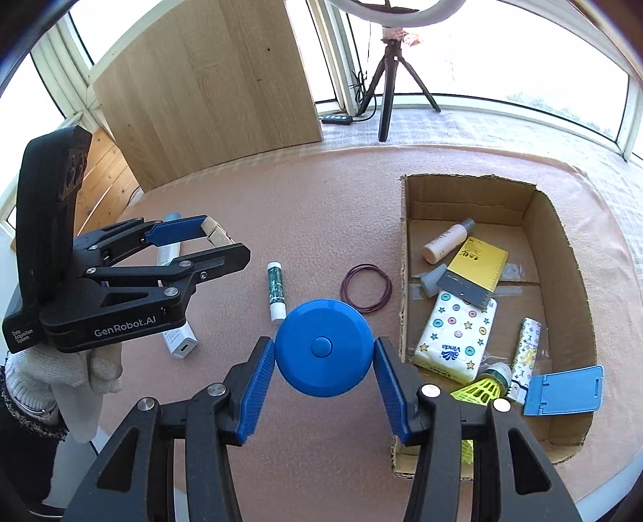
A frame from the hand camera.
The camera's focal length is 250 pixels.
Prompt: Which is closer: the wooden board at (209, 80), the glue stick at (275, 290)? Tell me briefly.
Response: The closer one is the glue stick.

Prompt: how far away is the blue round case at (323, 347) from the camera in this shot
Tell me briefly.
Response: Maybe 11.0 centimeters.

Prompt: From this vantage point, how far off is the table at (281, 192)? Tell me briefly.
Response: 36.0 centimeters.

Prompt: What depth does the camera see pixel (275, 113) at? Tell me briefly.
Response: The depth is 38.1 centimeters.

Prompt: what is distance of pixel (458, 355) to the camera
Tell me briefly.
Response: Roughly 16.0 centimeters.

